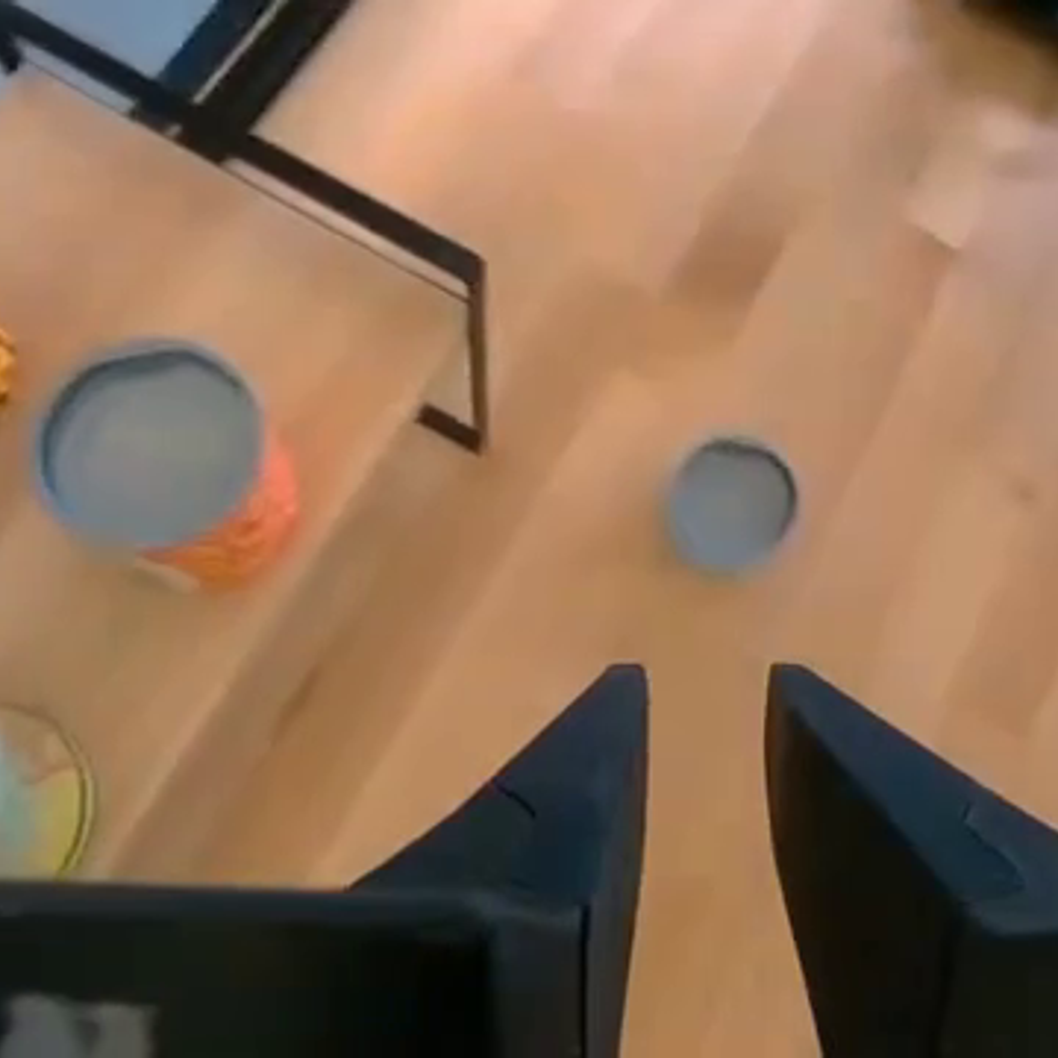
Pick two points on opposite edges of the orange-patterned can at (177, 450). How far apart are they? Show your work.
Real size: about 6.2 cm
Opposite edges: (125, 552), (224, 362)
Size in the image = sqrt((224 - 125)^2 + (552 - 362)^2) = 214 px
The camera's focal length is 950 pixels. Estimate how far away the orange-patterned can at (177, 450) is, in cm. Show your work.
Depth = focal length * real size / size in the image = 950 * 6.2 / 214 = 27.5 cm
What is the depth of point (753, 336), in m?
0.531
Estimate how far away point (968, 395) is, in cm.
53.9
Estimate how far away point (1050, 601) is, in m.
0.513
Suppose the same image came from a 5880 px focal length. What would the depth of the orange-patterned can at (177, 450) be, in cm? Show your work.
Depth = focal length * real size / size in the image = 5880 * 6.2 / 214 = 170.4 cm
